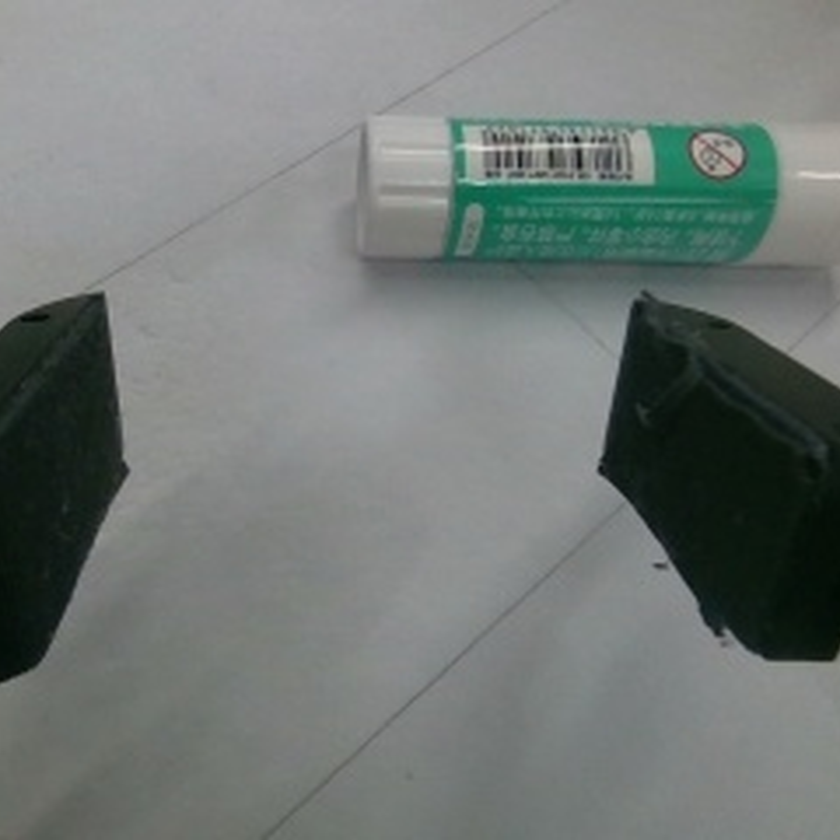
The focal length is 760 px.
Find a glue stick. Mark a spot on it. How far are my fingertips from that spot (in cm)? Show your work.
Where the fingertips would meet: at (348, 387), depth ≈ 10.8 cm
Glue stick: at (579, 190), depth ≈ 12.9 cm
Forward = object depth - fingertip depth = 12.9 - 10.8 = 2.1 cm
Right of the fingertips ≈ 4.0 cm
Down from the fingertips ≈ -3.5 cm
Total distance = sqrt(forward^2 + right^2 + down^2) = sqrt(2.1^2 + 4.0^2 + (-3.5)^2) = 5.7 cm
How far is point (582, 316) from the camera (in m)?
0.15
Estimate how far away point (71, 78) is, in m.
0.17
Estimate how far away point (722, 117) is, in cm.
16.7
